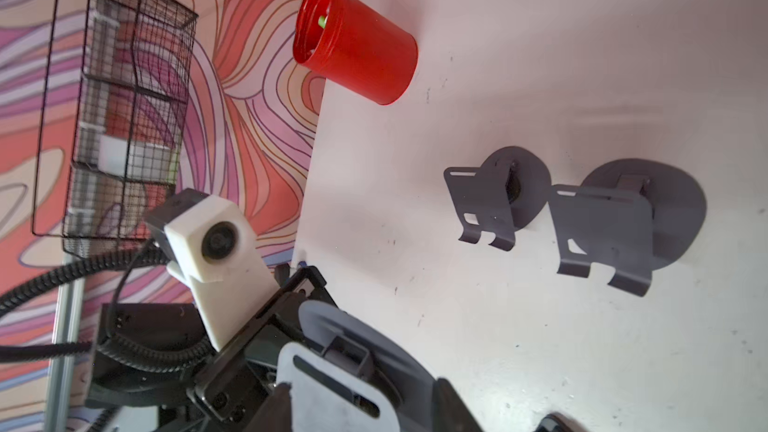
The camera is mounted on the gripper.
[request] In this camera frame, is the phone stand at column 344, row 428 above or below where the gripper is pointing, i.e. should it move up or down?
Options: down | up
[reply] down
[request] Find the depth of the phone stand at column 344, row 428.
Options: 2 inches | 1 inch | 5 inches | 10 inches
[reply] 5 inches
